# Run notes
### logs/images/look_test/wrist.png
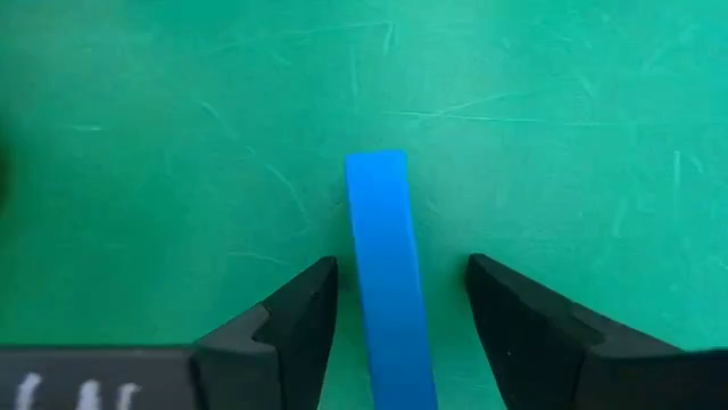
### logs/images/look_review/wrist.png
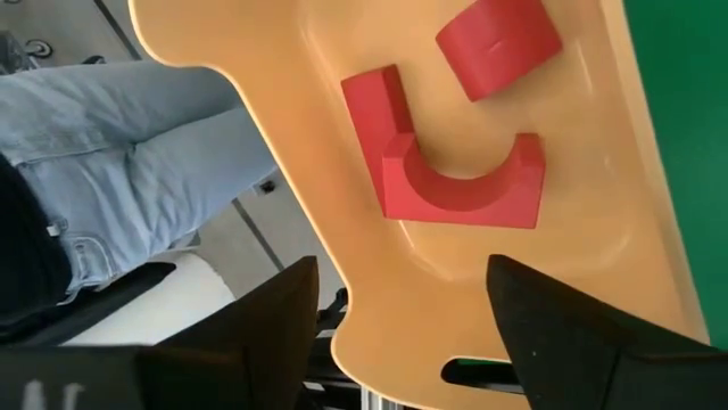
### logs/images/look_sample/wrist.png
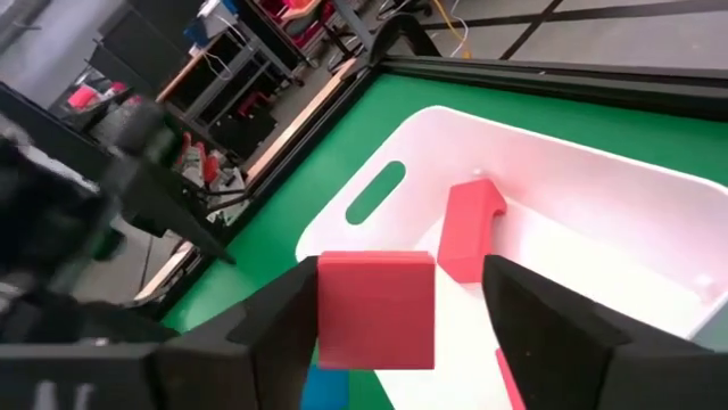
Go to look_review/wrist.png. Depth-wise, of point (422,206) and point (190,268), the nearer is point (422,206).
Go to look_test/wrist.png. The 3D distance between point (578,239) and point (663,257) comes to 2.4 cm.
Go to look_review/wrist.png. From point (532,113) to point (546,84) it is 1.2 cm.
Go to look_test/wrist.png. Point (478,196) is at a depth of 10.6 cm.
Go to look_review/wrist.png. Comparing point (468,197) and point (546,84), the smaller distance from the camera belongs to point (546,84).
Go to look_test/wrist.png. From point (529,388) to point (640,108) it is 8.6 cm.
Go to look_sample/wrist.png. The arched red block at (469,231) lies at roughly 21.9 cm from the camera.
